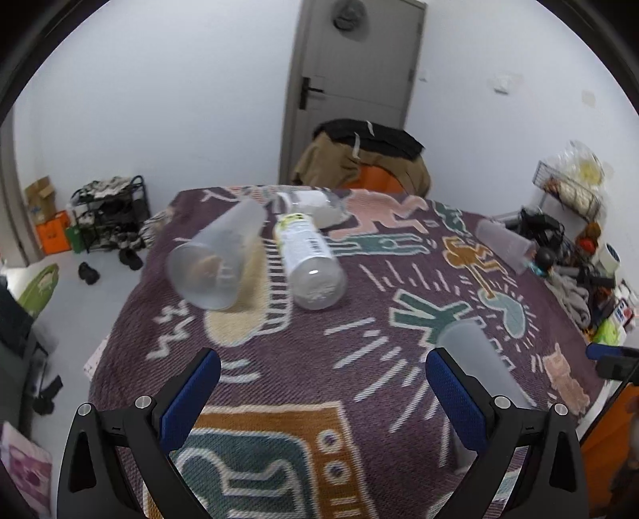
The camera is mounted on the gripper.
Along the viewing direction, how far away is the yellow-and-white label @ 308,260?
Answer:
26.3 centimeters
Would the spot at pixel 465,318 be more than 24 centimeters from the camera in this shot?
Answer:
Yep
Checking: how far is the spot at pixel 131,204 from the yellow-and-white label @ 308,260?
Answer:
170.6 centimeters
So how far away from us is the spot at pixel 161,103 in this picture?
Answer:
103.8 centimeters
